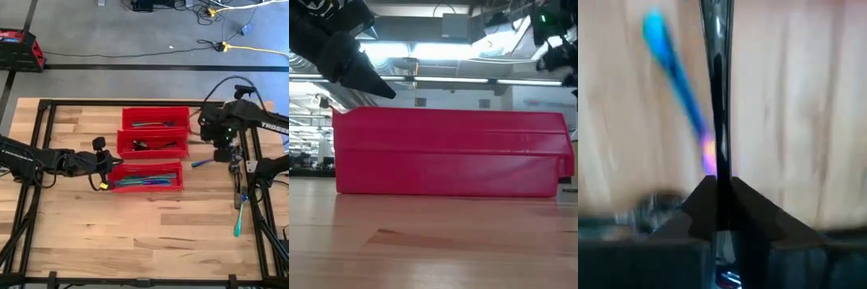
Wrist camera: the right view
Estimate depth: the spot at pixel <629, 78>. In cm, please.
Close to 21.3 centimeters.
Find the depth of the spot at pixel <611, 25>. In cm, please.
Close to 19.7 centimeters.
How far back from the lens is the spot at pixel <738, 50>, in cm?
Its depth is about 21.7 centimeters.
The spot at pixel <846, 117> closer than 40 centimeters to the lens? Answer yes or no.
Yes
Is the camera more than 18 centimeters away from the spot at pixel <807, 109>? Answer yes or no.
Yes
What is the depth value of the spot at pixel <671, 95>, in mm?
Approximately 223 millimeters.
